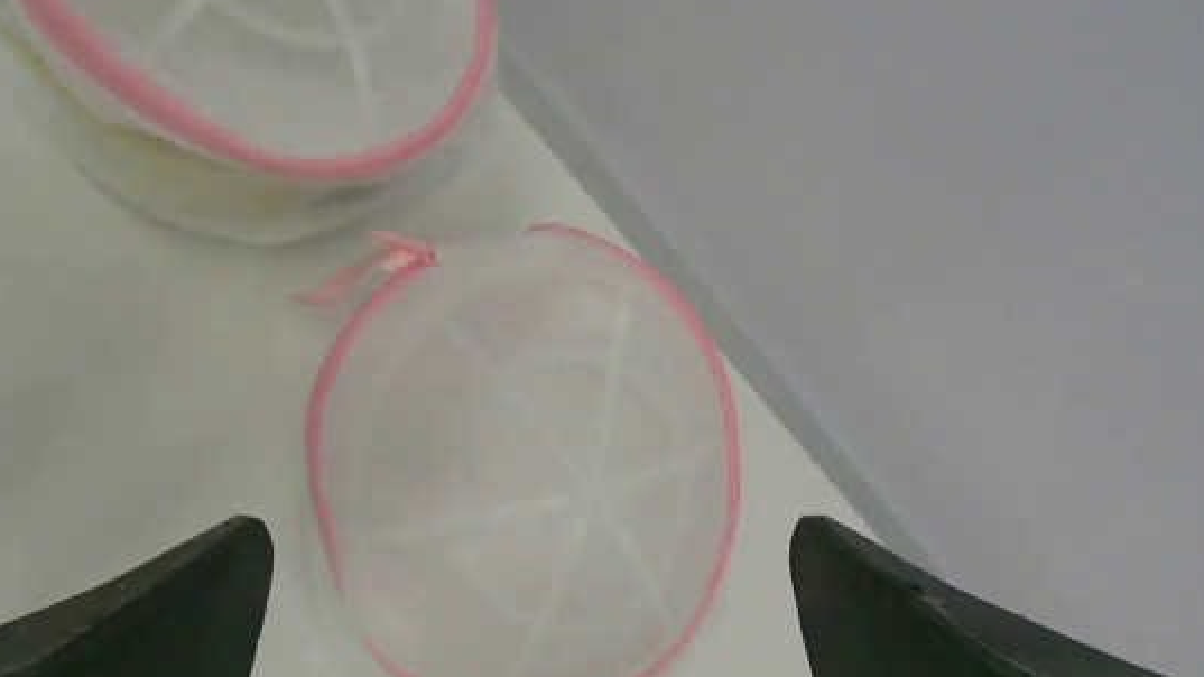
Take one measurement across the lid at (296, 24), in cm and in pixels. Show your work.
Actual span ≈ 14.7 cm
Opposite edges: (25, 24), (492, 24)
Span in pixels = 492 - 25 = 467 px
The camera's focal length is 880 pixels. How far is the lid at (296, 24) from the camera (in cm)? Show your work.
Distance from the camera = focal length × actual span / span in pixels = 880 × 14.7 / 467 = 27.7 cm
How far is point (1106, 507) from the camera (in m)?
0.427
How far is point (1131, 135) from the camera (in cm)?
30.6
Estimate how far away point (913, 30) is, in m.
0.322
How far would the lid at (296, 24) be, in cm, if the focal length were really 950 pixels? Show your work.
Distance from the camera = focal length × actual span / span in pixels = 950 × 14.7 / 467 = 29.9 cm
